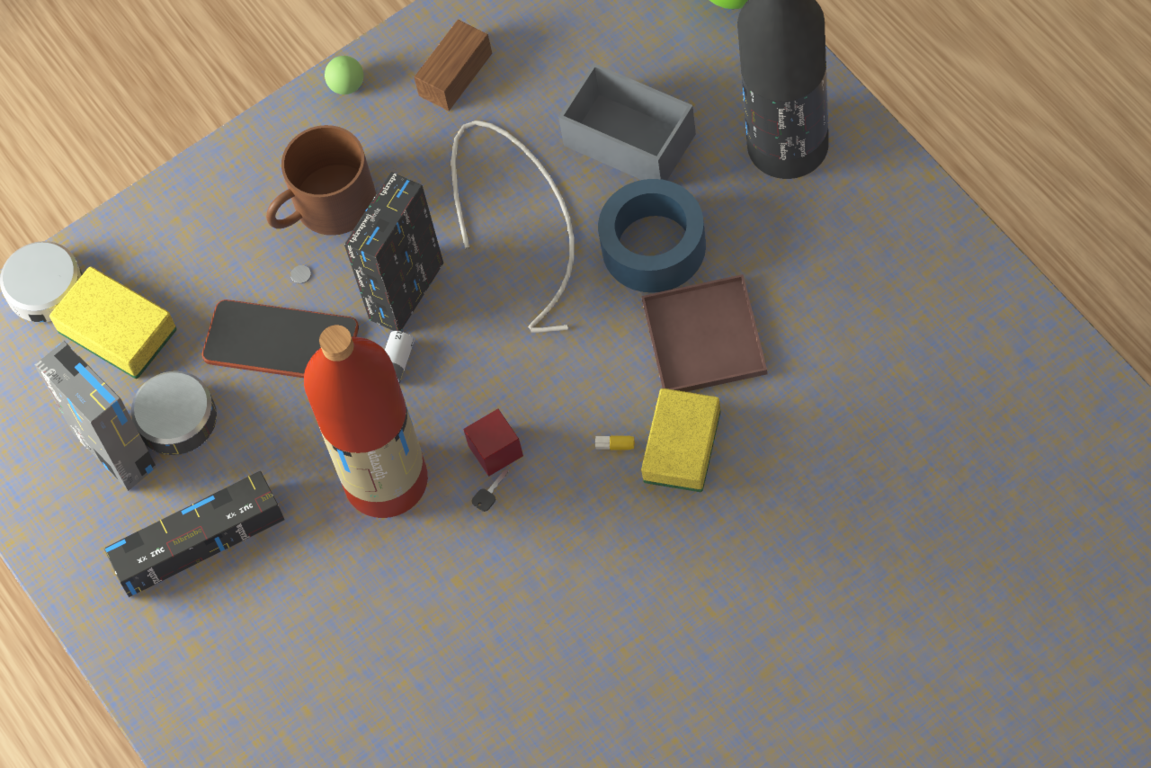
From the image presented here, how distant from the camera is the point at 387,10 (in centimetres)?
426.6

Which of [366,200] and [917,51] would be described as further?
[917,51]

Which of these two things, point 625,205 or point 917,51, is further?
point 917,51

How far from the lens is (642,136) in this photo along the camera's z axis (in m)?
3.17

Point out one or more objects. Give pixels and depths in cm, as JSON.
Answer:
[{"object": "phone", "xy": [267, 336], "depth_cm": 309.5}]

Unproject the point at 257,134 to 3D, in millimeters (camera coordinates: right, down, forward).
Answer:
(-350, -275, 3221)

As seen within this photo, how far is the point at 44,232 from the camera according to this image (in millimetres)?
4149

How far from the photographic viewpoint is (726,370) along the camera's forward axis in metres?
3.03

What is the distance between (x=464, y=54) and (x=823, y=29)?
45.2 centimetres

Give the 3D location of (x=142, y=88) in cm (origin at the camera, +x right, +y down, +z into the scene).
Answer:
(-62.9, -42.9, 424.4)

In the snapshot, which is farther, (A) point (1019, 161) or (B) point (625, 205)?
(A) point (1019, 161)

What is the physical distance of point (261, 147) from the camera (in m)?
3.21

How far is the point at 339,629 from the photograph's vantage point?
294.4 centimetres

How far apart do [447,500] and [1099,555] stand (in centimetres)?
66.1

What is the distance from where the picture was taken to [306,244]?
10.341 ft

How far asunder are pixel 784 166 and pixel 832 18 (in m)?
1.12

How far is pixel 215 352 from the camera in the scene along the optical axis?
3.09m

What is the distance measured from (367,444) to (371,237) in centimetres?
23.5
